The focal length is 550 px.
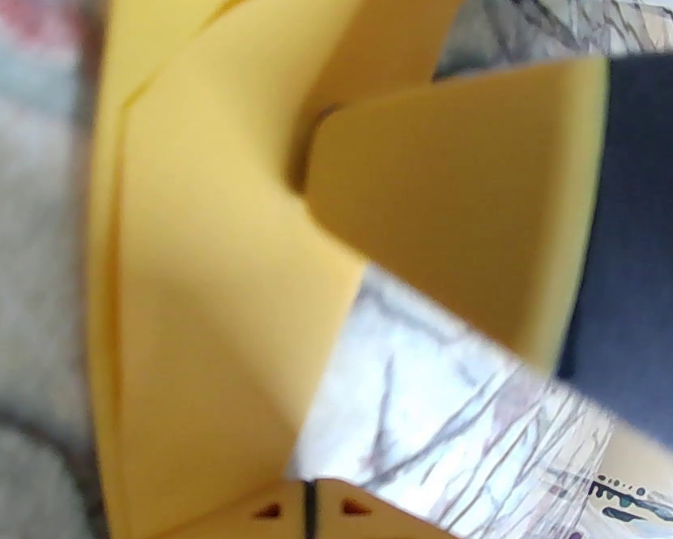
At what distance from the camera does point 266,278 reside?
0.08m

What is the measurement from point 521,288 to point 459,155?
0.02 meters

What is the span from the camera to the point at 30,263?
0.05 m

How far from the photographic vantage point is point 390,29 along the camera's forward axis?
0.265ft

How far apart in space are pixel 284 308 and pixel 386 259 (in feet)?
0.07

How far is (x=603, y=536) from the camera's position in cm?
64.4

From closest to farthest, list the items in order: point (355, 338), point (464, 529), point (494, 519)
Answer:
point (355, 338)
point (464, 529)
point (494, 519)

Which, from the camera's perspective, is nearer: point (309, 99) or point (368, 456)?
point (309, 99)

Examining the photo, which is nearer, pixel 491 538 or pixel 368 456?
pixel 368 456

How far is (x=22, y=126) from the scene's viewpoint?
0.150 feet

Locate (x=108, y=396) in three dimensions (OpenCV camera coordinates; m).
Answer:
(-0.028, 0.016, 0.061)

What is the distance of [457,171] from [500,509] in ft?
0.72

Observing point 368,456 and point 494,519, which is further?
point 494,519

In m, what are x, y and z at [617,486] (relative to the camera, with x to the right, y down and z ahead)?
(0.398, 0.311, 0.634)

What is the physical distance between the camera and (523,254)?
53 mm

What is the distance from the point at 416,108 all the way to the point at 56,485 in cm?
6.5

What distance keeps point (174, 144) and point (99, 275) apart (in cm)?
1.7

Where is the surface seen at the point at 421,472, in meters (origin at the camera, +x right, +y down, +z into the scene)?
(0.024, 0.056, 0.139)

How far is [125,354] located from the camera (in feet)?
0.20

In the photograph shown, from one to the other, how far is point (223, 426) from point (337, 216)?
0.04 metres

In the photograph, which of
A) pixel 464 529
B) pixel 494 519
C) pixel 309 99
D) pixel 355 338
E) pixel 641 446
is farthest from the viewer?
pixel 641 446

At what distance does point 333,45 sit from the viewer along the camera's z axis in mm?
72

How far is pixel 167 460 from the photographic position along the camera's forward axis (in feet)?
0.23
